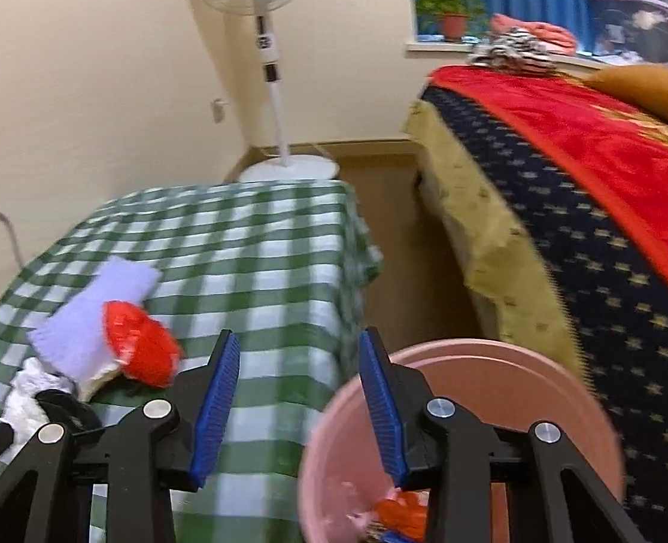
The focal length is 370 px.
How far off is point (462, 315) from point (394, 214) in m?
0.501

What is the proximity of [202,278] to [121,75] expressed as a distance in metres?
0.614

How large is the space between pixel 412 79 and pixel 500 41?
0.723 metres

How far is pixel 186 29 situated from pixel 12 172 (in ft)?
2.739

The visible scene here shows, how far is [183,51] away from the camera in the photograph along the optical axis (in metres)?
0.928

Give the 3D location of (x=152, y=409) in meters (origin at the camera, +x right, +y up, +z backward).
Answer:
(-0.040, -0.032, -0.072)

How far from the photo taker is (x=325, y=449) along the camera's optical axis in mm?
250

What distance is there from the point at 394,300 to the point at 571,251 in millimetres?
626

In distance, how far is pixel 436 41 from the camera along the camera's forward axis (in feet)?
4.501

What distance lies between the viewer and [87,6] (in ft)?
1.557

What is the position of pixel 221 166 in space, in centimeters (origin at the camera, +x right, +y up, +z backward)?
(-41.9, 39.4, -129.4)

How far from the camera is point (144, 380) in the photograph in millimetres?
268

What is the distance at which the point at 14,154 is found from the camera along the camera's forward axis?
386mm

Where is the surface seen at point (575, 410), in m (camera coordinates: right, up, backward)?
(0.214, -0.123, -0.255)

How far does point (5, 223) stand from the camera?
1.256 feet

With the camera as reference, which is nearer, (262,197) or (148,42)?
(262,197)

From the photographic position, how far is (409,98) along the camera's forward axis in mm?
1448

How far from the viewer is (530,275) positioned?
1.257ft

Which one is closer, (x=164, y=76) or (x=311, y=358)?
(x=311, y=358)

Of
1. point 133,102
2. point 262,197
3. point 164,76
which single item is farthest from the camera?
point 164,76

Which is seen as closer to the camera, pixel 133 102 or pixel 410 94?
pixel 133 102

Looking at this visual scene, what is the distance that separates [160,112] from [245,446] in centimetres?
91.3

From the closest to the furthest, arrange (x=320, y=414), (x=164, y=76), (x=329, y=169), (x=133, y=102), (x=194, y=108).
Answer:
(x=320, y=414), (x=133, y=102), (x=164, y=76), (x=194, y=108), (x=329, y=169)
